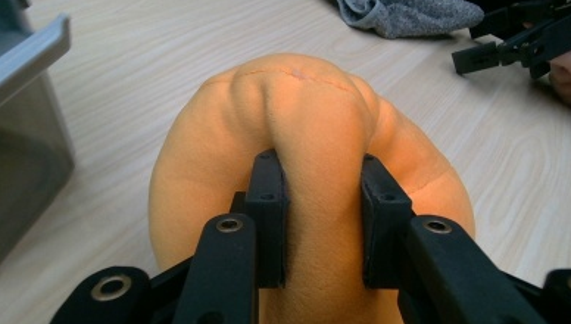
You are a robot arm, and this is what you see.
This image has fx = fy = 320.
Between pixel (533, 186) and the orange cushion at (306, 124), the one that lies farther from the camera is pixel (533, 186).
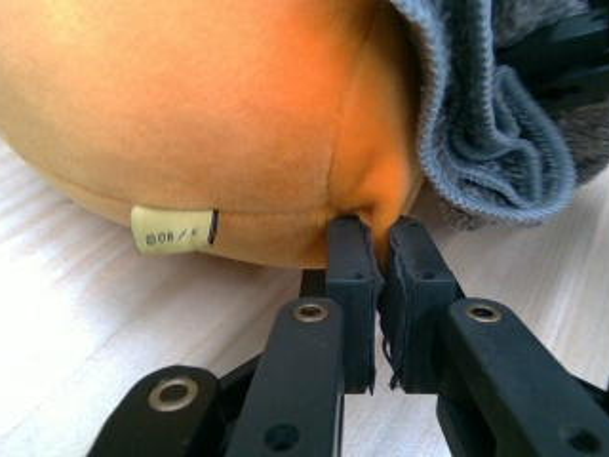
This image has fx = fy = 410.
Between the small cream label at (172, 229) and pixel (562, 280), the one that lies farther from the camera is pixel (562, 280).
